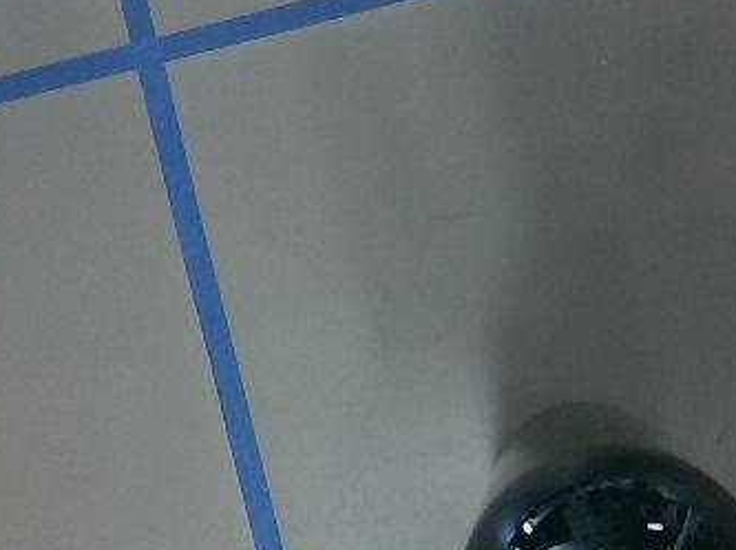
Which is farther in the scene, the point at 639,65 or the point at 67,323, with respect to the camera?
the point at 67,323

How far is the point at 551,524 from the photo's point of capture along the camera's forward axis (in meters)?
0.206

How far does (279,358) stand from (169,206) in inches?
2.74

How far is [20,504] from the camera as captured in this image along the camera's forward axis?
398 millimetres

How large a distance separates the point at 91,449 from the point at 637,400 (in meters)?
0.203

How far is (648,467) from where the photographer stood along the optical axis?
0.213 m

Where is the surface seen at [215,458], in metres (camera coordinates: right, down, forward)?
(-0.056, 0.068, 0.387)

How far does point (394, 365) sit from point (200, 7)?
150mm

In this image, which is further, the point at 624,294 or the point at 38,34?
the point at 38,34

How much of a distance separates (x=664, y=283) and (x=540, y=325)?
48mm

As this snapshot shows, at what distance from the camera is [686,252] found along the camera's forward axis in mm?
362

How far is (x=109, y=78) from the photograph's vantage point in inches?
15.68

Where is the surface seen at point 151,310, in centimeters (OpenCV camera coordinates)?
(-7.9, 1.3, 39.3)

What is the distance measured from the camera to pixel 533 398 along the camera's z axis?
14.54 inches

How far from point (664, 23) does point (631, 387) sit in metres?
0.134

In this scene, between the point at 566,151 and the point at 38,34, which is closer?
the point at 566,151

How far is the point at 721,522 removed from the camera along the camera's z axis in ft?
0.680

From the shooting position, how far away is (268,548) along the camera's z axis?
1.255 feet

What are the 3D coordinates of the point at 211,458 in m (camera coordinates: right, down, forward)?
(-0.057, 0.068, 0.387)

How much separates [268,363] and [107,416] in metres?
0.063

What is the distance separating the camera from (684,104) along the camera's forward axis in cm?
36.5
